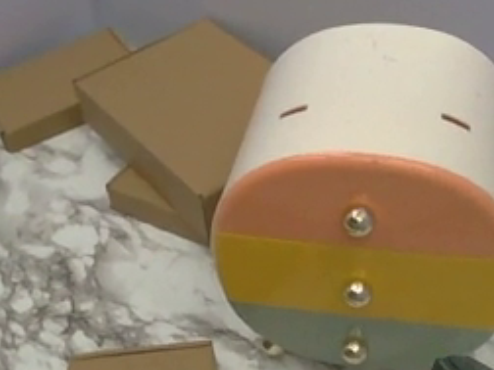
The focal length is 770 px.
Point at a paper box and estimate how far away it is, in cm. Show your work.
Pixel: (173, 104)
Edges: (136, 167), (255, 51)
Size in the image = √((255 - 136)² + (167 - 51)²) = 166 px
Actual size ≈ 19.1 cm
Depth = focal length × actual size / size in the image = 770 × 19.1 / 166 = 88.6 cm
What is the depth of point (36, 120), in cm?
93.4
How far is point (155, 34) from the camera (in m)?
1.02
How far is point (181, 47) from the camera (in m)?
0.89
